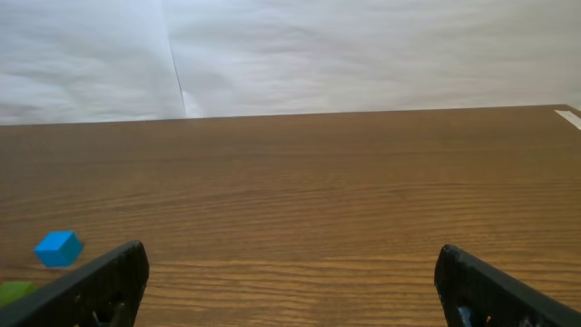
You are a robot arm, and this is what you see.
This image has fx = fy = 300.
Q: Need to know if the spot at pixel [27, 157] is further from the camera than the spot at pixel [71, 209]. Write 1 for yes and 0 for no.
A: 1
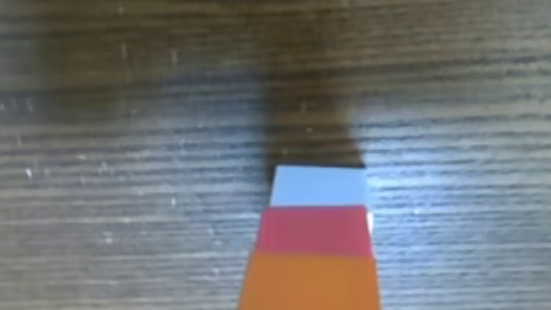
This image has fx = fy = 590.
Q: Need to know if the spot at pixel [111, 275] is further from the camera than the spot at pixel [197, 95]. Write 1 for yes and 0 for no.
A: 1
